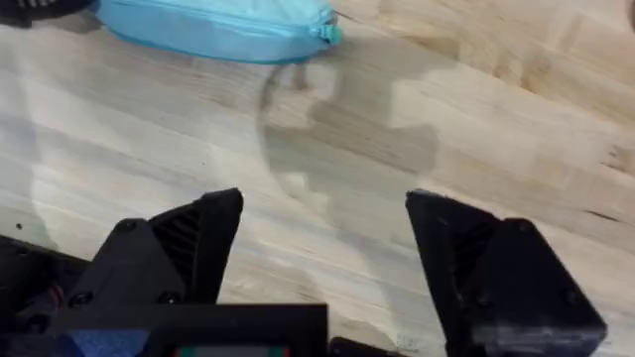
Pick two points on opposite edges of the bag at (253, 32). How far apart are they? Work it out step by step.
Real size ≈ 21.1 cm
Opposite edges: (113, 32), (340, 32)
Size in the image = 340 - 113 = 227 px
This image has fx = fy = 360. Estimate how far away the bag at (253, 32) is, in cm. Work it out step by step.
Depth = focal length · real size / size in the image = 360 · 21.1 / 227 = 33.5 cm
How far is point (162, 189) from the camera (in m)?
0.432
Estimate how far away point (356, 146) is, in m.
0.423
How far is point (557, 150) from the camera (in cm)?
42.9
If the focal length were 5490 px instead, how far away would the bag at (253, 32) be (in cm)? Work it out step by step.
Depth = focal length · real size / size in the image = 5490 · 21.1 / 227 = 510.3 cm
